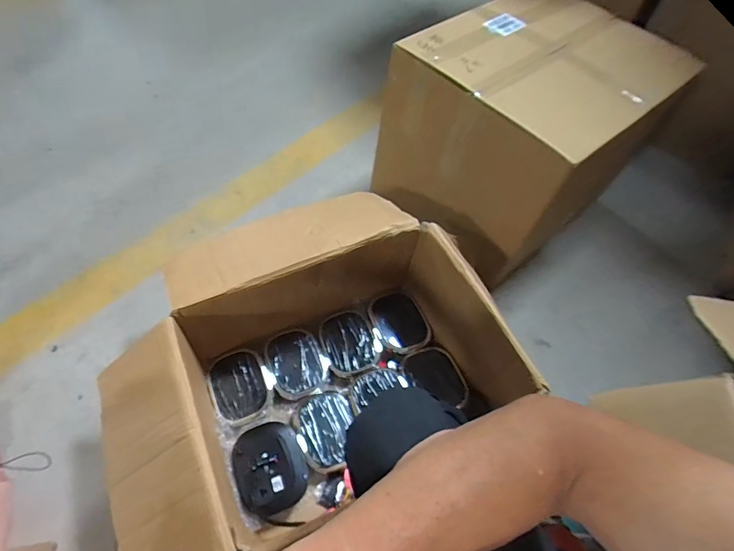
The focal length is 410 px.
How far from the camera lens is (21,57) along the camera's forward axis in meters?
1.188

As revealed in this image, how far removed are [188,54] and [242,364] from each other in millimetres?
1164

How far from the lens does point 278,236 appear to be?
0.728 meters

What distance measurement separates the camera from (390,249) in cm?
78.0

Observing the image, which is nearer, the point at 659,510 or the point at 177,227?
the point at 659,510

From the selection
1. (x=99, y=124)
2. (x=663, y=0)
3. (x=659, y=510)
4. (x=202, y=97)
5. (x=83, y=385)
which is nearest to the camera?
(x=659, y=510)

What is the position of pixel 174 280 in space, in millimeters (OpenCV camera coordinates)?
(-321, 9, 658)

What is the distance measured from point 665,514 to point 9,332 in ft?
3.528

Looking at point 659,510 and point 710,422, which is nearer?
point 659,510

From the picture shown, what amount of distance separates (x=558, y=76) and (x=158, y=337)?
2.612 ft

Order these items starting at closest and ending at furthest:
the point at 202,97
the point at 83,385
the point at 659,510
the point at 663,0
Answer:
the point at 659,510
the point at 83,385
the point at 663,0
the point at 202,97

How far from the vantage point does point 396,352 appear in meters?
0.842

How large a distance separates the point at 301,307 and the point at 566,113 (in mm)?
594

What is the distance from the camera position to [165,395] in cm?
54.0

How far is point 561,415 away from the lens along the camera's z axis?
32.3 cm

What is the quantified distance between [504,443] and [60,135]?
1430 mm

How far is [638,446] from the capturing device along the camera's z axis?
286mm

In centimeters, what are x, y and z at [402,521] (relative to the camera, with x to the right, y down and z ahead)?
(2.4, 16.8, 27.6)

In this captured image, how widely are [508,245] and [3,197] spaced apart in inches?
48.95

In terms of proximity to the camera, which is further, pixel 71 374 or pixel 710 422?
pixel 71 374

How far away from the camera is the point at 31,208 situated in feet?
3.284

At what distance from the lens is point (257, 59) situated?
1.436m

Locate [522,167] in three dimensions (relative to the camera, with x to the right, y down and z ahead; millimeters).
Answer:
(243, -169, 681)
